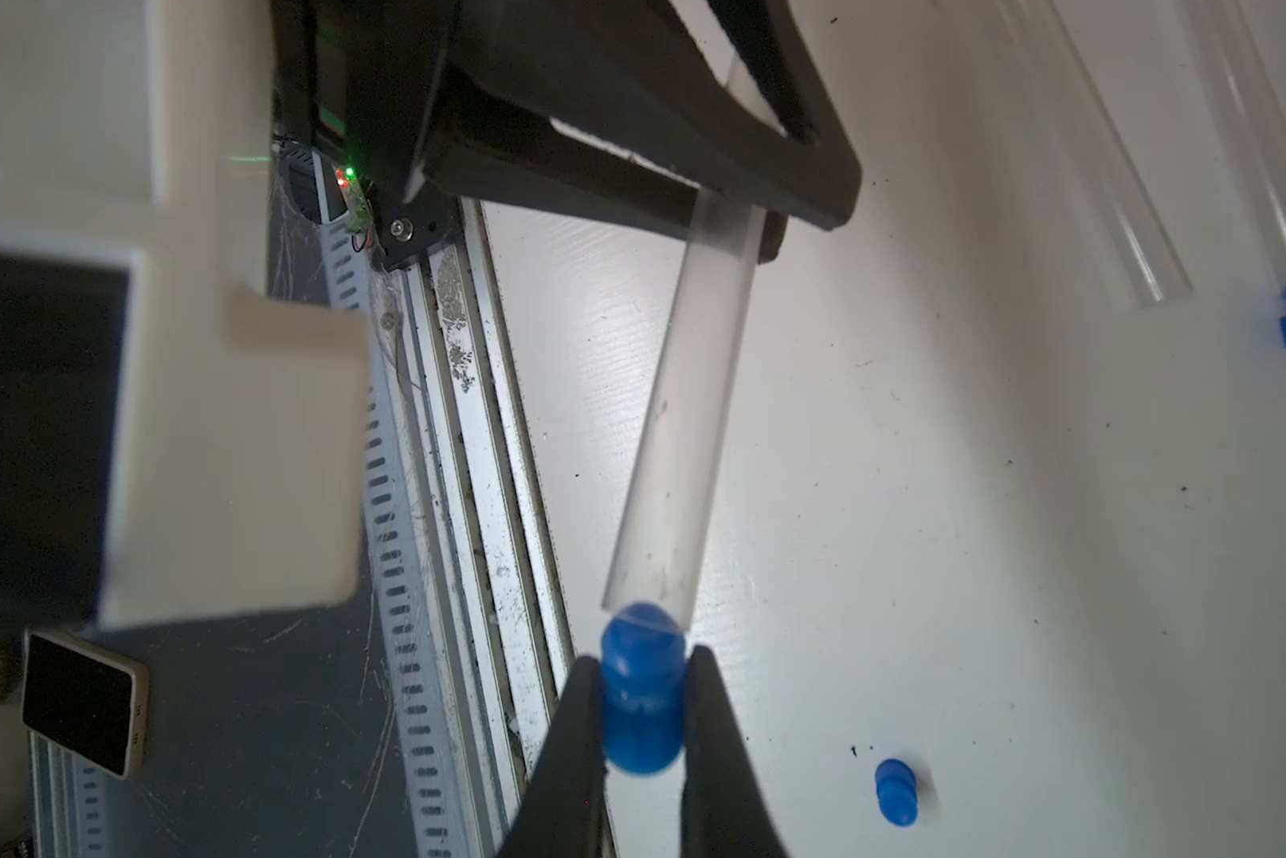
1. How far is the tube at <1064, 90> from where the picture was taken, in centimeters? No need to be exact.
22
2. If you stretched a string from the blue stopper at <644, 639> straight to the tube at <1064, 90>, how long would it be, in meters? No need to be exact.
0.26
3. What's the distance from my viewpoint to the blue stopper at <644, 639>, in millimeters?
86
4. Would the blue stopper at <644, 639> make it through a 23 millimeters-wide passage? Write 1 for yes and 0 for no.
1
